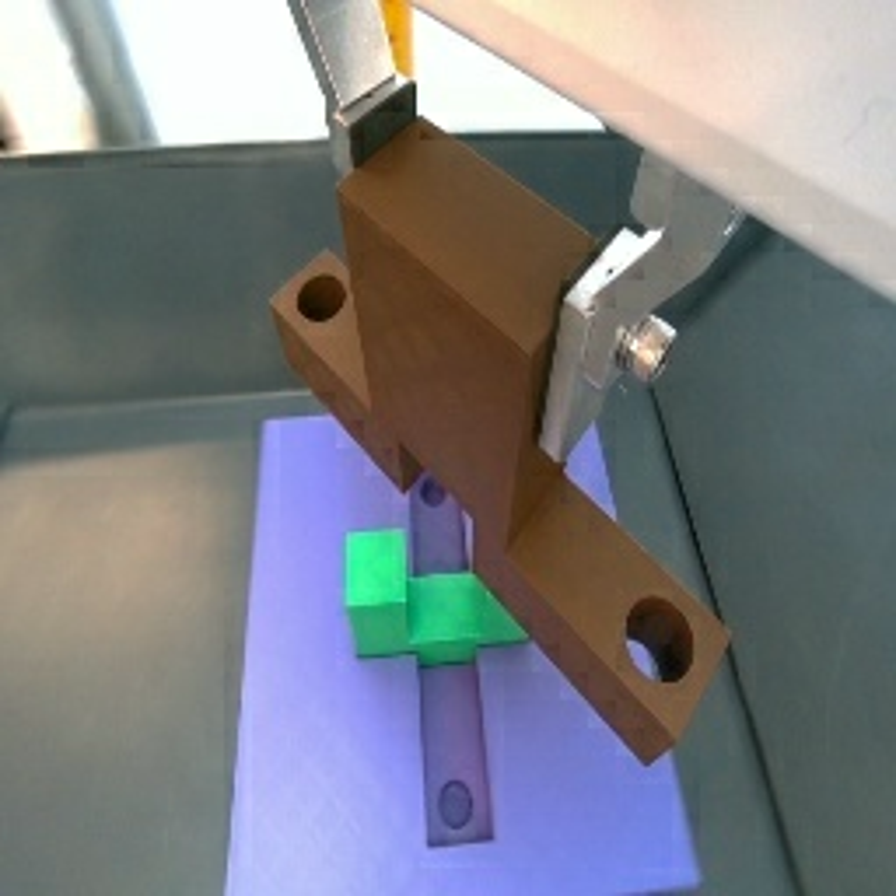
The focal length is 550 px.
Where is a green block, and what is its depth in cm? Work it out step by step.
Pixel: (376, 561)
Edge pixels: (348, 593), (404, 593)
Span in pixels = 404 - 348 = 56 px
True span ≈ 2.7 cm
Depth = focal length * true span / span in pixels = 550 * 2.7 / 56 = 26.5 cm
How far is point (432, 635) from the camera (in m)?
0.302
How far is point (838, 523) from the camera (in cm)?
33.0
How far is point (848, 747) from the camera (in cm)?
30.2
